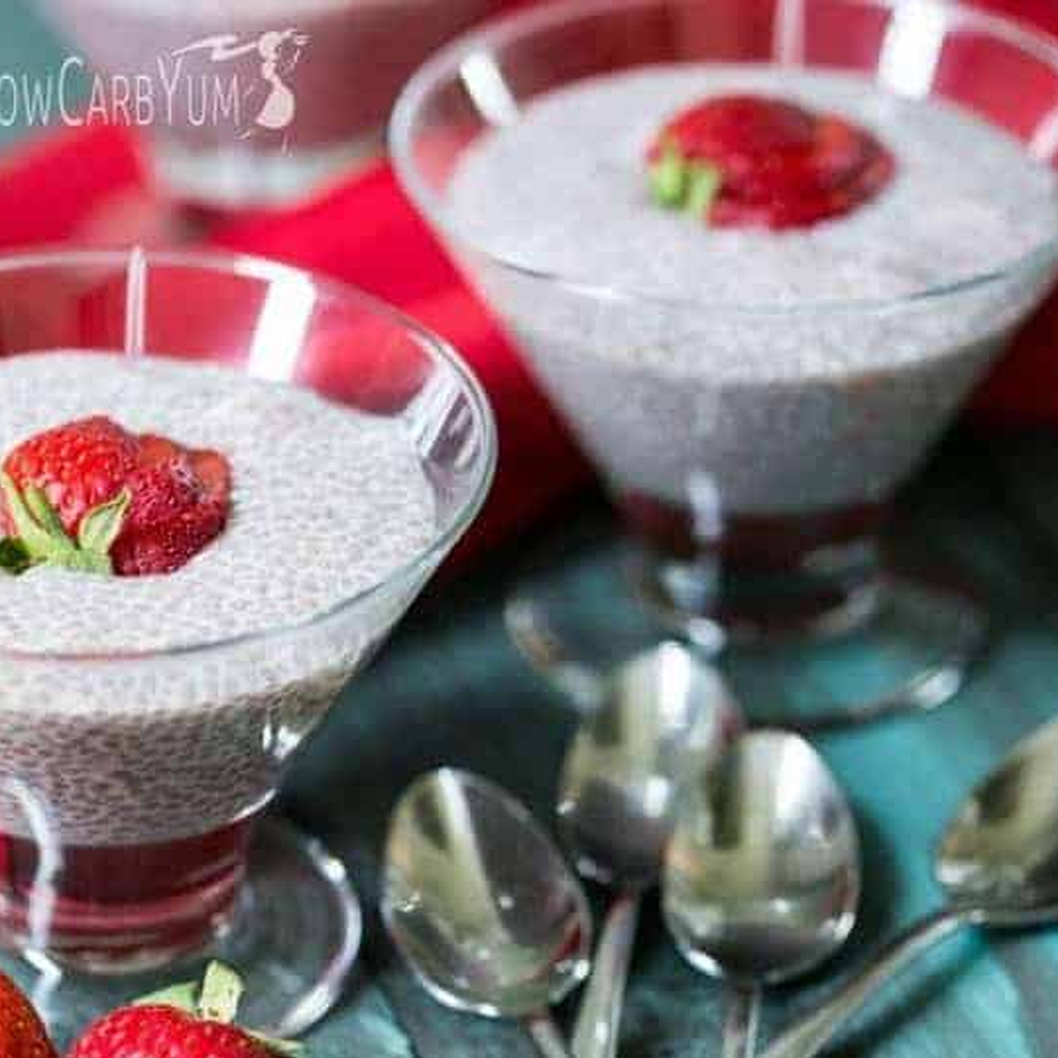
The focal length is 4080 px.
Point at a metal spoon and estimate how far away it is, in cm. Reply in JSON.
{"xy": [624, 860], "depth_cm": 57.3}
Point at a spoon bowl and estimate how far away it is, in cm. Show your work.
Pixel: (480, 899)
Endpoints: (419, 779), (541, 1009)
Size in pixels = √((541 - 419)² + (1009 - 779)²) = 260 px
Physical size ≈ 3.6 cm
Distance from the camera = focal length × physical size / size in pixels = 4080 × 3.6 / 260 = 56.5 cm
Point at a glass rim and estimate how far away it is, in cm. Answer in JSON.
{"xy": [118, 264], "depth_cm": 58.2}
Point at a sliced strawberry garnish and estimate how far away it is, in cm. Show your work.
Pixel: (765, 164)
Endpoints: (647, 160), (893, 168)
Size in pixels = √((893 - 647)² + (168 - 160)²) = 246 px
Physical size ≈ 3.7 cm
Distance from the camera = focal length × physical size / size in pixels = 4080 × 3.7 / 246 = 61.4 cm
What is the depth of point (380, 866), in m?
0.584
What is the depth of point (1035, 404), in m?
0.672
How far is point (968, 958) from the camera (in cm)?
56.2
